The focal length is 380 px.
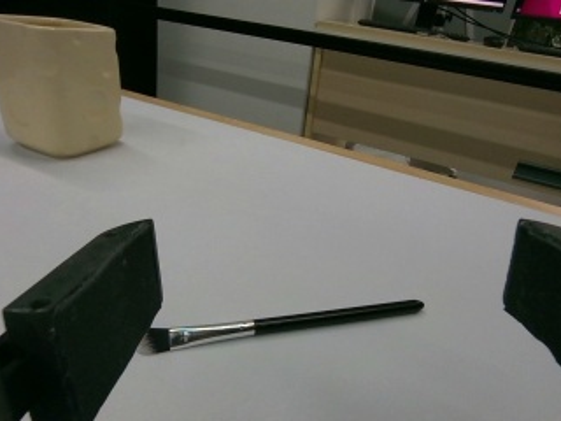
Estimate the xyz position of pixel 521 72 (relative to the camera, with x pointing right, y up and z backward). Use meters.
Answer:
(0.588, 0.336, -0.895)

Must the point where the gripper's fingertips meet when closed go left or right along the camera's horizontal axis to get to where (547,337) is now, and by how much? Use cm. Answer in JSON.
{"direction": "right", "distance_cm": 4.5}

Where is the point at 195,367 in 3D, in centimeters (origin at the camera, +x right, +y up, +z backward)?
(-3.8, -7.0, -17.1)

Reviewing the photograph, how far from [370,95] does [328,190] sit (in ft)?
3.797

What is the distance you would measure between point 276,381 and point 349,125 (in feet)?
4.621

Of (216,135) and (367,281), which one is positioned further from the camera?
(216,135)

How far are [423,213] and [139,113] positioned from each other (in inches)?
15.01

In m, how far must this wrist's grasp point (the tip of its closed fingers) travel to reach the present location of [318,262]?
0.145

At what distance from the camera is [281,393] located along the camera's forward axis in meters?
0.164

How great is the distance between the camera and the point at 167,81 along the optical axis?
1.784m

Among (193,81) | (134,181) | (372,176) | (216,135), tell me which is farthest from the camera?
(193,81)

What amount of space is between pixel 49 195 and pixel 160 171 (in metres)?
0.092

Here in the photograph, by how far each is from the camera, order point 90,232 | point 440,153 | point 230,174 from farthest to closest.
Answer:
point 440,153
point 230,174
point 90,232

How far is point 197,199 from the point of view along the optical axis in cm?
31.4

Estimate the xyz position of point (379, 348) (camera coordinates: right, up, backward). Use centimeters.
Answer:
(5.1, -7.0, -19.2)

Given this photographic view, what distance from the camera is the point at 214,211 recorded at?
300 mm

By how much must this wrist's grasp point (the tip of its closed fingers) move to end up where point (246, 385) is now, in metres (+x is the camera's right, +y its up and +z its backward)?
(-0.029, -0.067, -0.054)

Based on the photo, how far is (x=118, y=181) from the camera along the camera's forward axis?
0.326 meters

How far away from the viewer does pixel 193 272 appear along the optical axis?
9.06 inches

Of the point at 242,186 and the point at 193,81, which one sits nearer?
the point at 242,186

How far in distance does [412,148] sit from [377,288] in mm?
1278

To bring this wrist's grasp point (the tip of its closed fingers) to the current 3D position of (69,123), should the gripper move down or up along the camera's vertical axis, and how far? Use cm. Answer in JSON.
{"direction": "up", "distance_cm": 8.4}

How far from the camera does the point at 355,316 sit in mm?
206

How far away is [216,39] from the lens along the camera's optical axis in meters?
1.579

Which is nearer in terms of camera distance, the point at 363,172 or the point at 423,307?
the point at 423,307

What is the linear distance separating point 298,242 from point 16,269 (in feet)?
0.554

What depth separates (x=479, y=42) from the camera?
1332 millimetres
